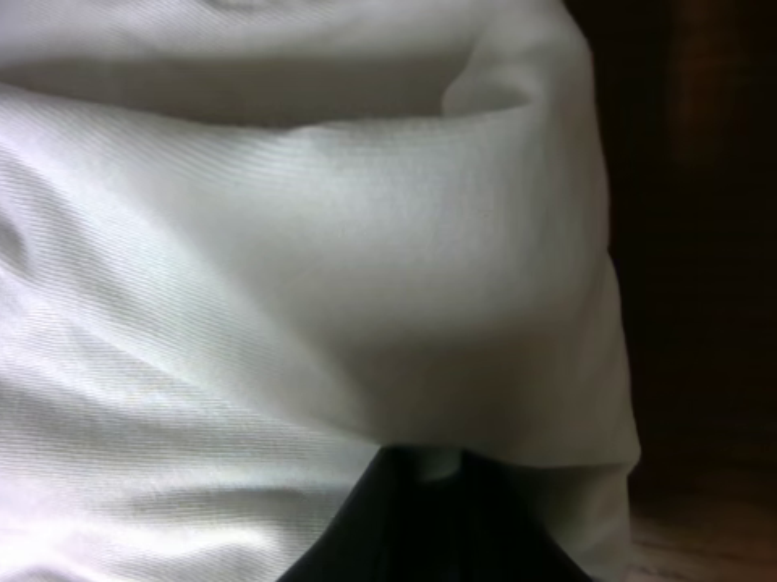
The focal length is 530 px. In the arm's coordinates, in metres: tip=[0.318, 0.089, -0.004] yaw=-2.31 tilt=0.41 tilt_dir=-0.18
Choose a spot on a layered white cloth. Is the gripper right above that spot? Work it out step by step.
Layered white cloth: pixel (267, 275)
Where the gripper would land: (432, 481)
Gap right in the image ~ -0.029 m
Gap up in the image ~ 0.037 m
Image right, in the arm's axes = (cos(yaw), sin(yaw)) = (cos(-2.31), sin(-2.31)) = (-0.674, -0.739)
Image up, in the arm's axes = (-sin(yaw), cos(yaw)) = (0.739, -0.674)
Move = gap right * image right + gap up * image up = -0.029 * (-0.674, -0.739) + 0.037 * (0.739, -0.674) = (0.047, -0.004) m
Target = tip + move = (0.318, 0.089) + (0.047, -0.004) = (0.365, 0.085) m
Distance to move = sqrt(0.047**2 + (-0.004)**2) = 0.047 m
Lined up (within 0.02 m)? 0.047 >= 0.02, so no
